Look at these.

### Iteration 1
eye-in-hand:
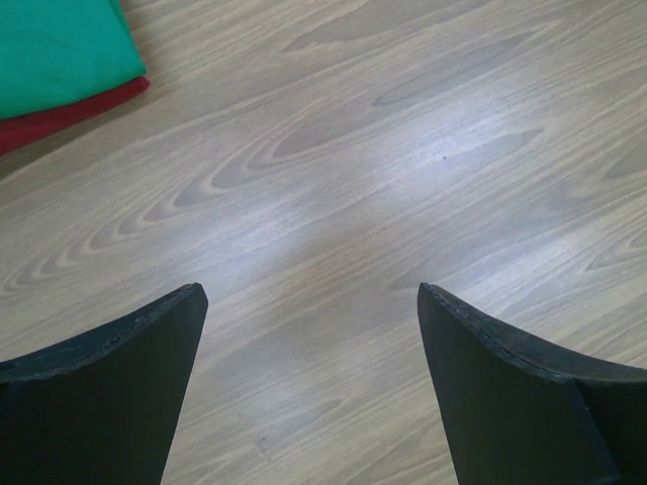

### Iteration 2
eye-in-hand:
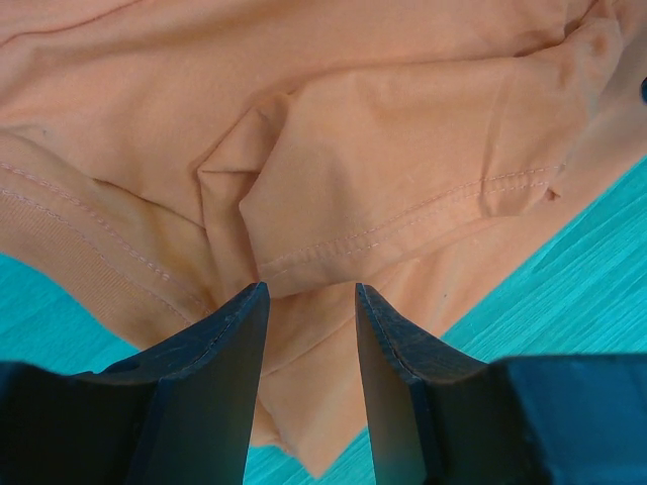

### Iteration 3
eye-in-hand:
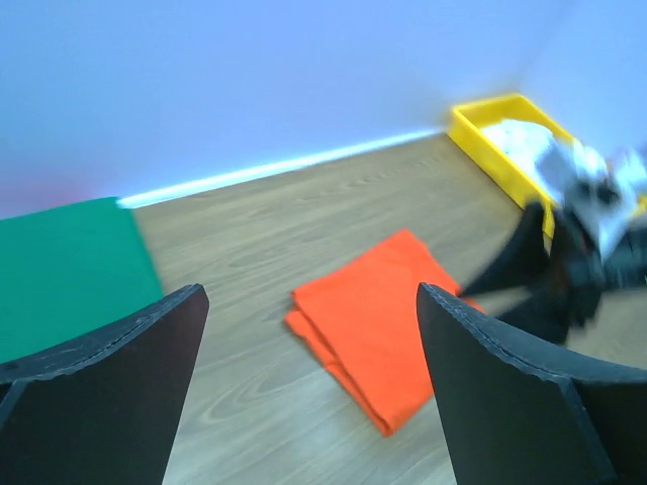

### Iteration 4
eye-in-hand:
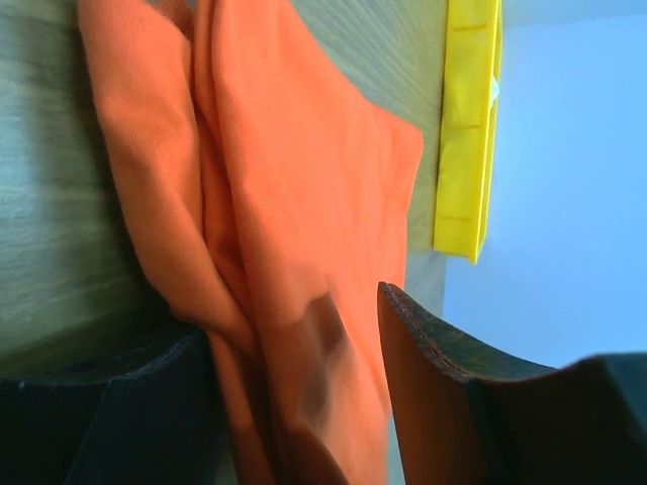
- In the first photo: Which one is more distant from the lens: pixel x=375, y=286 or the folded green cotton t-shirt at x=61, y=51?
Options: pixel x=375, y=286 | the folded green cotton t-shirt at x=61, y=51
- pixel x=375, y=286
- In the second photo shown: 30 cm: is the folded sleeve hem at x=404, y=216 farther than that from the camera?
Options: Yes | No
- No
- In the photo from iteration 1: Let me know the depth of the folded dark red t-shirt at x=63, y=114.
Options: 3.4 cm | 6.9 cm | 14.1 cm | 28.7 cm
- 28.7 cm
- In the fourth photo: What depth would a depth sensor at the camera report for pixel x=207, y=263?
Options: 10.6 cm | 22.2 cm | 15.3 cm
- 10.6 cm
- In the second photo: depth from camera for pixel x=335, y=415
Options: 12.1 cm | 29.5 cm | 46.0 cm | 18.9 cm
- 18.9 cm
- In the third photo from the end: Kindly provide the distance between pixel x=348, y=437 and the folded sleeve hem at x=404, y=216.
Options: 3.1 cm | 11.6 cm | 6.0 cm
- 11.6 cm
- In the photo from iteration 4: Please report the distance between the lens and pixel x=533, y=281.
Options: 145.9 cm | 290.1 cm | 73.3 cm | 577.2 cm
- 73.3 cm
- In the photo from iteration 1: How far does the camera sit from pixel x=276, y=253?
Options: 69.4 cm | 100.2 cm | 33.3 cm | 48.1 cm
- 33.3 cm
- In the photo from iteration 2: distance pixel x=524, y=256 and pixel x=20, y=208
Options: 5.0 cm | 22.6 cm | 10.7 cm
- 22.6 cm
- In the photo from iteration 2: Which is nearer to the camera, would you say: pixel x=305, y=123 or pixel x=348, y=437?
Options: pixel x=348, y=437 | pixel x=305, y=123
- pixel x=305, y=123
